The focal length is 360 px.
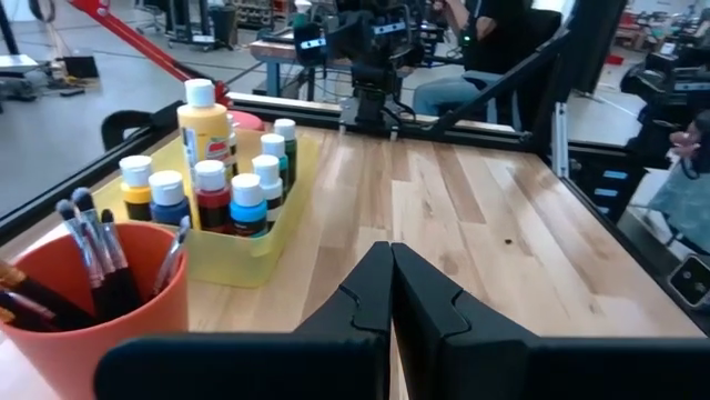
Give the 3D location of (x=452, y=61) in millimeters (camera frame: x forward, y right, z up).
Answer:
(2018, 534, 794)

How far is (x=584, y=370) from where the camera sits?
3.5 centimetres

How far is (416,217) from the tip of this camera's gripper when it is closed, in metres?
0.40

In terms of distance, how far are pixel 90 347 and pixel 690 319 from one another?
0.53 meters

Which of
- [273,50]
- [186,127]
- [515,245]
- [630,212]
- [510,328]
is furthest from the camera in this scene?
[630,212]

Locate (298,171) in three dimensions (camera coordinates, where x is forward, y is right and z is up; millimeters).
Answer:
(512, -83, 44)

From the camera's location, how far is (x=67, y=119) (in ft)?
8.92

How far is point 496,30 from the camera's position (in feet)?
6.45

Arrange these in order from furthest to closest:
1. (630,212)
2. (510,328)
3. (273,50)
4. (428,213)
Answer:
1. (630,212)
2. (273,50)
3. (428,213)
4. (510,328)

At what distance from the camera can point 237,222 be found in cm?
33.7

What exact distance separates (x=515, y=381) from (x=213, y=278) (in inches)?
13.89

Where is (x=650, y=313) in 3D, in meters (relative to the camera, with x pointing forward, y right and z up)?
(0.382, 0.316, -0.119)

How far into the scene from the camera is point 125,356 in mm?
35

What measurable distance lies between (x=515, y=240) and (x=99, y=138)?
2910 mm

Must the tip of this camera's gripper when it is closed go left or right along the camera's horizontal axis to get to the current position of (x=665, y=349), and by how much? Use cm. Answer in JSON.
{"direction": "right", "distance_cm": 2.0}

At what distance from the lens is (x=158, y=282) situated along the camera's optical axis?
0.21 metres

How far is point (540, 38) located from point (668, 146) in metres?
1.50

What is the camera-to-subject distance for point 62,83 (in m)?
3.38

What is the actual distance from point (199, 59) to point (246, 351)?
5.25 meters

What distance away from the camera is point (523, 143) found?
0.77 meters

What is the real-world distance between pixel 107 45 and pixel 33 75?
1.48m

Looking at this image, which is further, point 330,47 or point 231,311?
point 330,47

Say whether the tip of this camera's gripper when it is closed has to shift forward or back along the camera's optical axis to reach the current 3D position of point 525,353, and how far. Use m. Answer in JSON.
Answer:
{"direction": "back", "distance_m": 0.074}

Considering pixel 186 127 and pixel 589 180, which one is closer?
pixel 186 127

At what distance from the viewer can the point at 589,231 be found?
51.4 centimetres

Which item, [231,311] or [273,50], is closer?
[231,311]

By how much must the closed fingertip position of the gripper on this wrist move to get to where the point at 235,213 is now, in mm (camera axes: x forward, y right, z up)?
(225, -123, 9)
